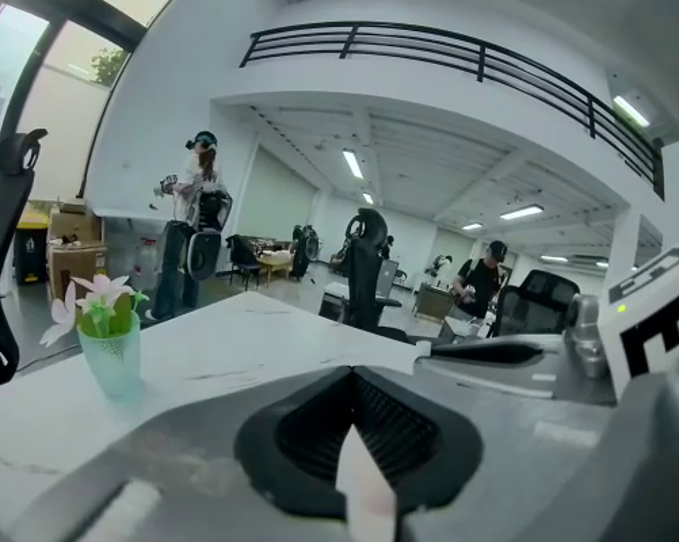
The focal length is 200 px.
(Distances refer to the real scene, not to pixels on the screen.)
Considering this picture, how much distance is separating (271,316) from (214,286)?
2.683 metres

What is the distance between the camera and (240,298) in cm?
55.7

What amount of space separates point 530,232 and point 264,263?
5.263m

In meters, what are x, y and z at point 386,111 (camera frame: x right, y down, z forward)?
(0.529, -1.801, 1.907)

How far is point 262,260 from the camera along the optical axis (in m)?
3.409

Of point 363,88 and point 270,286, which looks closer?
point 363,88

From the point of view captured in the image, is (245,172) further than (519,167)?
Yes

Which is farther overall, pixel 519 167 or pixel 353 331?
pixel 519 167

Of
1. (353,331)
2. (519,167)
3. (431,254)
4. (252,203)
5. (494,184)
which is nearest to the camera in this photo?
(353,331)

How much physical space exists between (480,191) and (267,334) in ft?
12.026

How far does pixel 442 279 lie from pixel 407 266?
0.863 meters

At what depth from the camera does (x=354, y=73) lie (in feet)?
4.735

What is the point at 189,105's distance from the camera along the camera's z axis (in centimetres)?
168.9

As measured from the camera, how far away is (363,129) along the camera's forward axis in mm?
2255

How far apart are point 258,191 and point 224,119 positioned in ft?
4.765

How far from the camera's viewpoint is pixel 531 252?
3500mm

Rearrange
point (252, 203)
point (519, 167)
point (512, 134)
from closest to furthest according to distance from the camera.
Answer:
point (512, 134) < point (519, 167) < point (252, 203)

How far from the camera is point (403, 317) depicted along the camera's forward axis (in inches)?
142.32

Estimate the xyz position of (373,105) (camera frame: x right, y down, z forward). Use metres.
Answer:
(0.315, -1.580, 1.592)

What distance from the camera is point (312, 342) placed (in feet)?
1.489

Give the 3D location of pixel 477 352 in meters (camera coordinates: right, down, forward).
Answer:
(0.100, 0.061, 0.127)

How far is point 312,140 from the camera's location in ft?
10.565

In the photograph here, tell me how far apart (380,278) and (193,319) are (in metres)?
3.829
